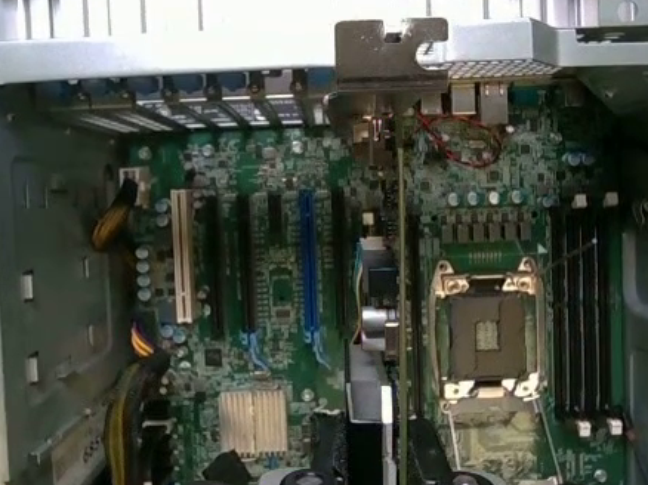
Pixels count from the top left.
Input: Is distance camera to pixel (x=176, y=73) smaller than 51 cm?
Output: Yep.
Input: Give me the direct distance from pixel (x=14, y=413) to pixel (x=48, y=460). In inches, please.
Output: Approximately 1.7 in.
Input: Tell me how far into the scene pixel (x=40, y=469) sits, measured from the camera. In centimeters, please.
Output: Approximately 27.3 cm.
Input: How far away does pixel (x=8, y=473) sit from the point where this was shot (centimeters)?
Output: Approximately 24.6 cm.
